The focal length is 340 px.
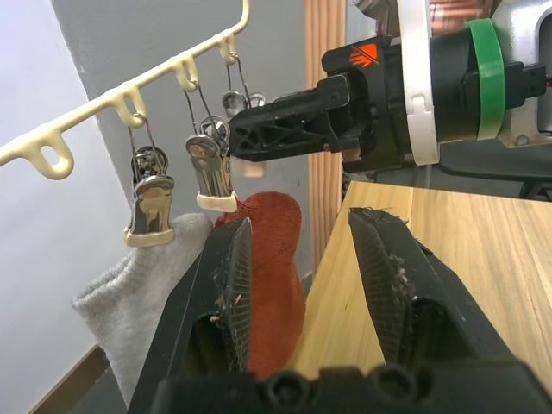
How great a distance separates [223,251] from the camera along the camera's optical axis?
7.9 centimetres

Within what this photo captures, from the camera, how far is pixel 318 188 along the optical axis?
19.48 inches

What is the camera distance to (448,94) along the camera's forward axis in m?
0.14

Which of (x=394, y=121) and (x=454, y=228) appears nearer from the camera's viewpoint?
(x=394, y=121)

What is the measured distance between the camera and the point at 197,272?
74mm

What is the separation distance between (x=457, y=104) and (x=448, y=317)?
0.362 ft

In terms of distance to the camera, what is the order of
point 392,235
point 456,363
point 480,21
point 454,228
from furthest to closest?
point 454,228
point 480,21
point 392,235
point 456,363

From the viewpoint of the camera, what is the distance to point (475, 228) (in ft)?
1.44

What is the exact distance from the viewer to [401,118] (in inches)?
5.90

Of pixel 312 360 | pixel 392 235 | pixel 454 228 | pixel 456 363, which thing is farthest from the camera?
pixel 454 228

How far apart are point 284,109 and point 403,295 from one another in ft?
0.39

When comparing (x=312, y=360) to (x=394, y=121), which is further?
(x=312, y=360)

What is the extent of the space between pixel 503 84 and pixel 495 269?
1.029 feet

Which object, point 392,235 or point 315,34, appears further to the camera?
point 315,34

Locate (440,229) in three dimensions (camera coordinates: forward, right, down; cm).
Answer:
(44.2, 21.0, 3.2)

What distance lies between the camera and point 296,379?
0.182 feet

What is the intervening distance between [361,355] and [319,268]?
0.12 m

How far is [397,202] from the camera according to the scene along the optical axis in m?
0.50

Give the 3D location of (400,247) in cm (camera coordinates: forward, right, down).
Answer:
(7.6, 2.7, 0.9)

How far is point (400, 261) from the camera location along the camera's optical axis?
71 millimetres

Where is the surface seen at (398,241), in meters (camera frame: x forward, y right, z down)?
(0.077, 0.027, 0.008)

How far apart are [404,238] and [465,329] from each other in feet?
0.08
